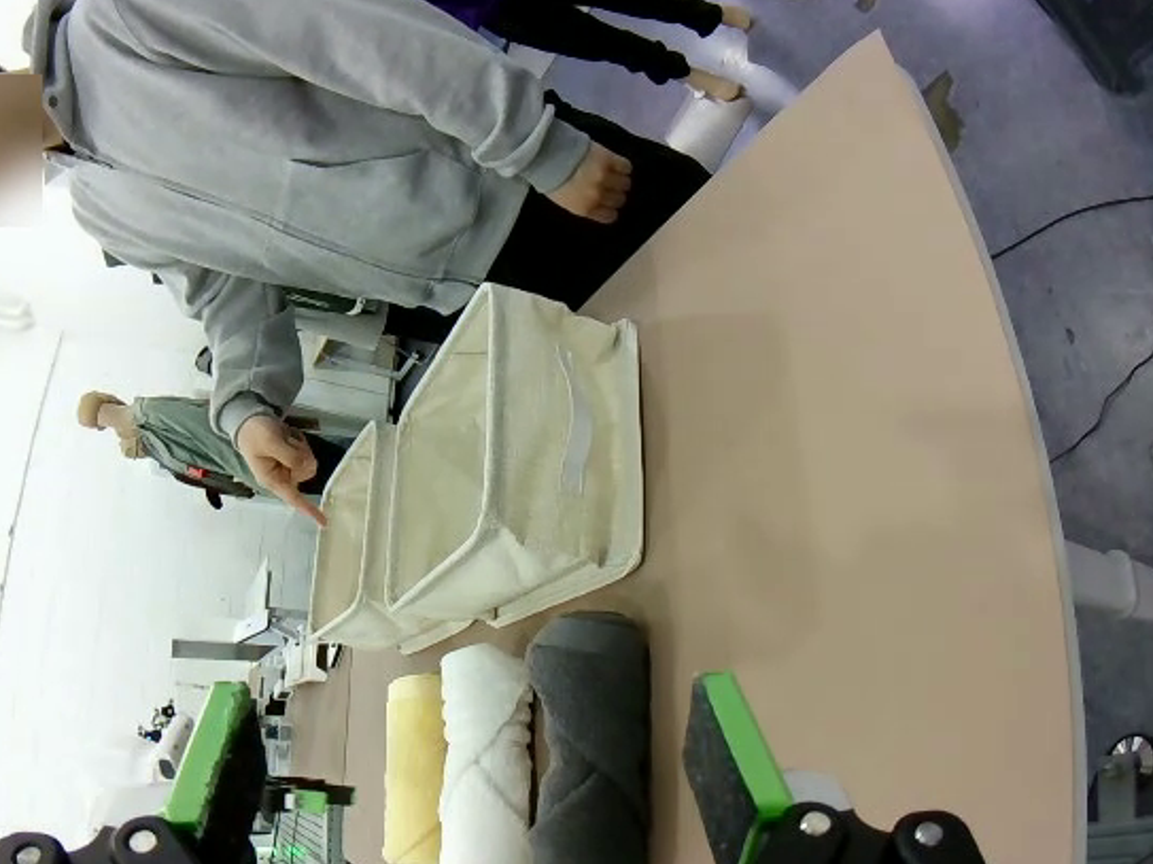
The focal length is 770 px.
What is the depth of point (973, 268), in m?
0.326
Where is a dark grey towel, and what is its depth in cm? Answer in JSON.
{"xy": [587, 661], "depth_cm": 50.8}
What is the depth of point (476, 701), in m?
0.641
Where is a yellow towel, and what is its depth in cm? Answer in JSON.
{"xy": [412, 695], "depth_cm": 82.3}
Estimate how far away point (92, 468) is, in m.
5.521
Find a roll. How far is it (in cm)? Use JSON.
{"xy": [489, 699], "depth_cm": 63.9}
